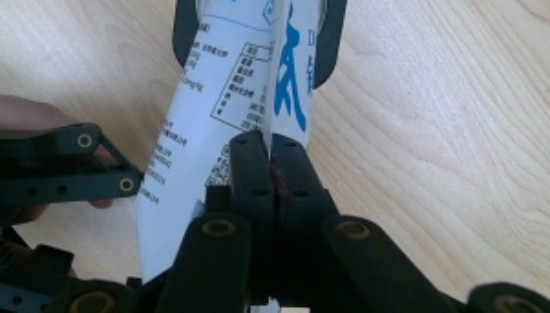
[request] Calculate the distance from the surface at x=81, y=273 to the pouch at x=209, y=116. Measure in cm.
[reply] 19.8
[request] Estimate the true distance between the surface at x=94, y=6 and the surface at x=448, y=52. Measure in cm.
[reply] 22.9
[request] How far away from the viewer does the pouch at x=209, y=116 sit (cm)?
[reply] 13.2
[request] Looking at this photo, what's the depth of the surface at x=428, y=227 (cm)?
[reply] 28.5
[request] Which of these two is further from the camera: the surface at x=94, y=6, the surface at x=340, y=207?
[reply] surface at x=340, y=207
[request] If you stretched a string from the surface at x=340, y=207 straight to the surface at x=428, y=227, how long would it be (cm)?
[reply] 6.2
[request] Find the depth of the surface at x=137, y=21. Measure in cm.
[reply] 24.3
